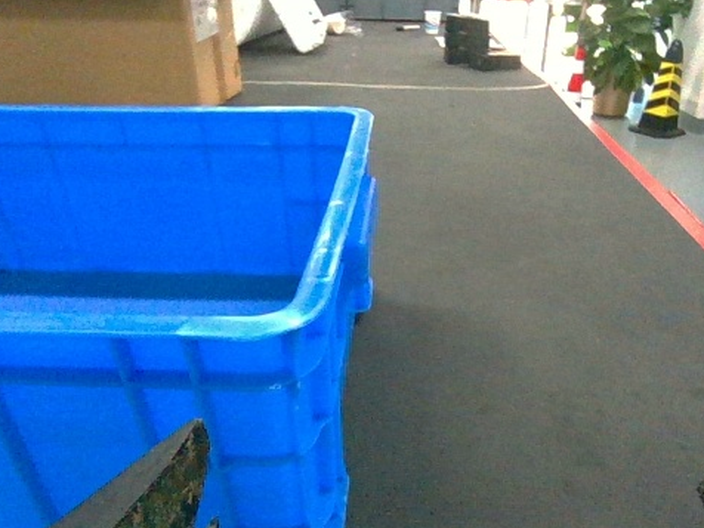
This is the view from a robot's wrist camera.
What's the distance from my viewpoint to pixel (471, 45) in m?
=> 1.765
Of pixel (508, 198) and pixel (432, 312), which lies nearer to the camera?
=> pixel (432, 312)
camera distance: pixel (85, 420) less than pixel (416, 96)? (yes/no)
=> Yes.
